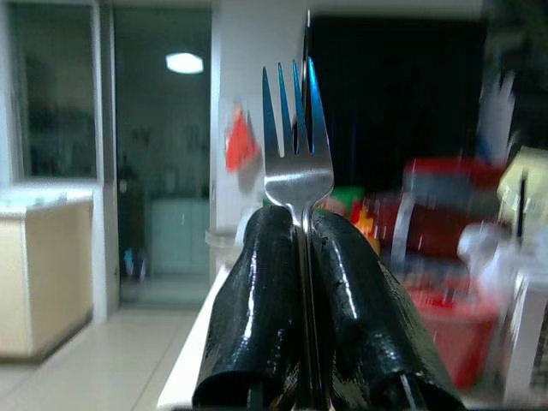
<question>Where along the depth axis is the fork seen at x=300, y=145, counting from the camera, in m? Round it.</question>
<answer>0.12 m</answer>
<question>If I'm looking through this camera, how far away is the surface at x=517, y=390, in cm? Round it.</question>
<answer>30 cm</answer>
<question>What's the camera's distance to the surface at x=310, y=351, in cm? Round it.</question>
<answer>7 cm</answer>
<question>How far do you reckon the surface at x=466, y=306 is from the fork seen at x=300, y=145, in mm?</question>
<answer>290 mm</answer>
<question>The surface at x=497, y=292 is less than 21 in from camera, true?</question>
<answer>yes</answer>
